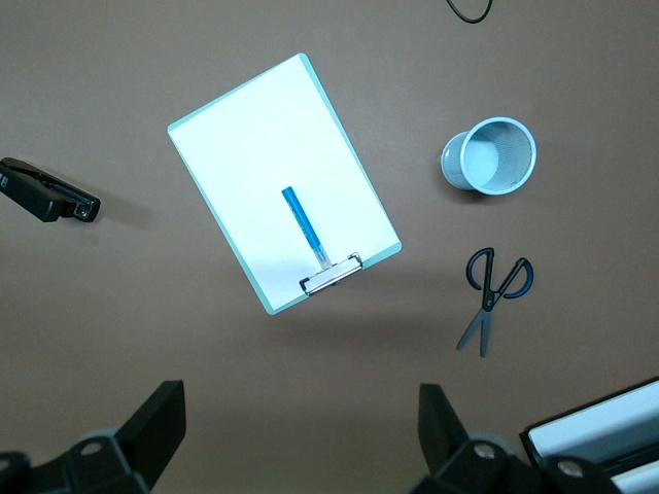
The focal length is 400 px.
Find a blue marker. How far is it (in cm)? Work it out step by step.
Location: (289, 195)
Edge pixels: (286, 189), (328, 268)
Size in the image = √((328 - 286)² + (268 - 189)²) = 89 px
Physical size ≈ 12.8 cm
Distance from the camera = focal length × physical size / size in the image = 400 × 12.8 / 89 = 57.5 cm
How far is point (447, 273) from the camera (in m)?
0.58
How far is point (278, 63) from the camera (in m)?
0.55
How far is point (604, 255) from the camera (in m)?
0.57
